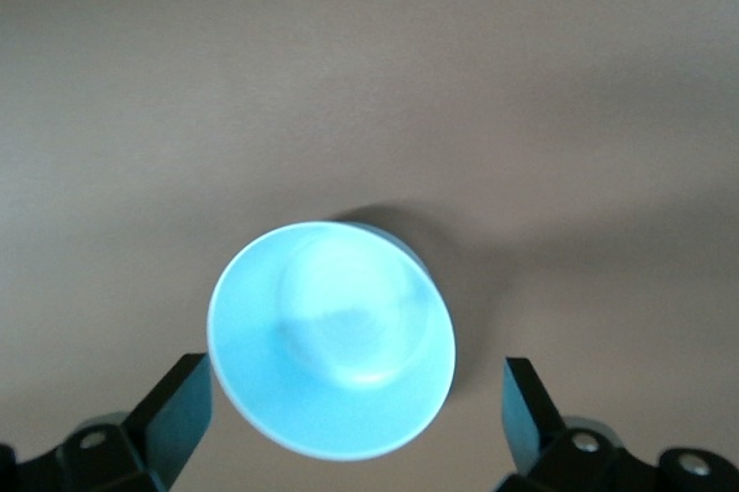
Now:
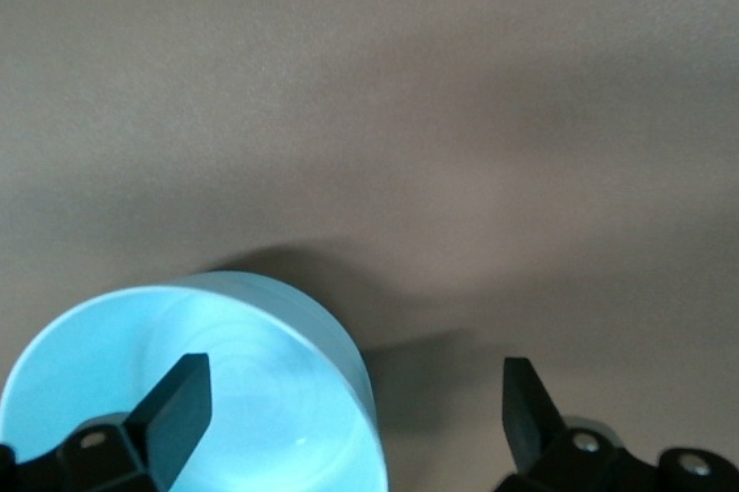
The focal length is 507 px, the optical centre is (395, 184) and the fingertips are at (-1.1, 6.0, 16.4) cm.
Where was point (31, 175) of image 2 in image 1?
[206, 162]
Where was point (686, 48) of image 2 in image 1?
[682, 61]
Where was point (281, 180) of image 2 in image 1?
[375, 160]
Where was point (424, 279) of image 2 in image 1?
[480, 229]
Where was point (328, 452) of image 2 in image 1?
[407, 350]
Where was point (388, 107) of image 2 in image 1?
[447, 109]
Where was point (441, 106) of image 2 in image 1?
[484, 107]
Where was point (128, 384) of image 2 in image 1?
[271, 306]
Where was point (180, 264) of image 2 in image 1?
[307, 217]
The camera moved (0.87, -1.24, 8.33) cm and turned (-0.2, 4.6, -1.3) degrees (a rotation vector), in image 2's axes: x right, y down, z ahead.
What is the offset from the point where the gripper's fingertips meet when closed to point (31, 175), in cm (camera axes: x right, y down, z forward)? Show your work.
In image 1: (206, 162)
Lens distortion: small
Without the rotation = (206, 162) rotated by (0.2, -4.6, 1.3) degrees = (159, 155)
Parallax in x = 159 - 31 = 128 px
Pixels from centre = 159 - 395 = -236 px
Depth = (focal length * move right - pixels from centre * move ahead) / parallax = (507 * 0.87 - (-236) * 8.33) / 128 = (441.09 - (-1965.88)) / 128 = 2406.97 / 128 = 18.8 cm
Right of the camera = (x - centre x) * depth / focal length = (31 - 395) * 18.8 / 507 = -13.5 cm
Down from the camera = (y - centre y) * depth / focal length = (175 - 184) * 18.8 / 507 = -0.3 cm
From the fingertips = (right, down, depth) - fingertips = (-13.5, -0.3, 18.8) - (-1.1, 6.0, 16.4) = (-12.4, -6.3, 2.4) cm
Is that point where the fingertips would close? no
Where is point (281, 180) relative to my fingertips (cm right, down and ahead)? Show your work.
In image 1: (375, 160)
Lens distortion: small
Without the rotation = (375, 160) rotated by (0.2, -4.6, 1.3) degrees = (335, 157)
Parallax in x = 335 - 281 = 54 px
Pixels from centre = 335 - 395 = -60 px
Depth = (focal length * move right - pixels from centre * move ahead) / parallax = (507 * 0.87 - (-60) * 8.33) / 54 = (441.09 - (-499.8)) / 54 = 940.89 / 54 = 17.4 cm
Right of the camera = (x - centre x) * depth / focal length = (281 - 395) * 17.4 / 507 = -3.9 cm
Down from the camera = (y - centre y) * depth / focal length = (180 - 184) * 17.4 / 507 = -0.1 cm
From the fingertips = (right, down, depth) - fingertips = (-3.9, -0.1, 17.4) - (-1.1, 6.0, 16.4) = (-2.8, -6.1, 1.0) cm
Is that point where the fingertips would close? no
